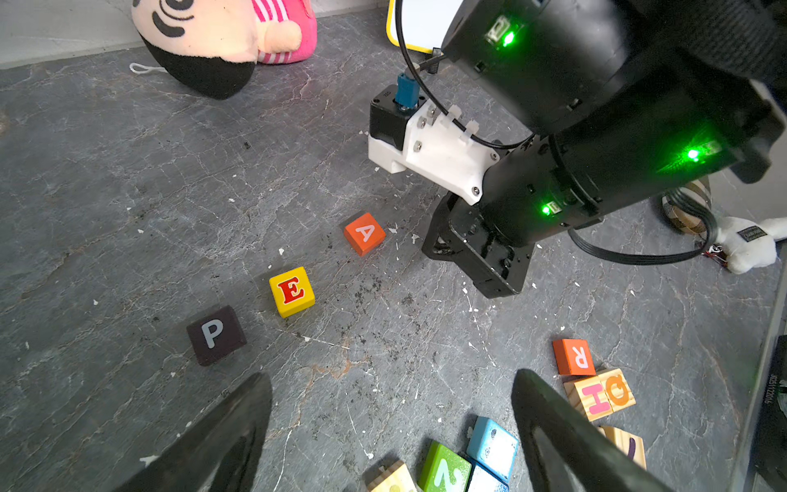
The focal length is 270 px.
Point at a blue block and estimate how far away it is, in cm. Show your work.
Pixel: (493, 446)
Opposite edges: (482, 464), (507, 431)
Span in the image = sqrt((507 - 482)^2 + (464 - 431)^2) = 41 px
Actual span ≈ 3.0 cm
Distance from the camera = focal length * actual span / span in the image = 270 * 3.0 / 41 = 19.8 cm
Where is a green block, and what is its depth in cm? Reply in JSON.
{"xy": [446, 470], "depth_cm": 19.9}
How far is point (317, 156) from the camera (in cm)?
31.1
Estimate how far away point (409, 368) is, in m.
0.237
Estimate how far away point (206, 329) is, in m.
0.202
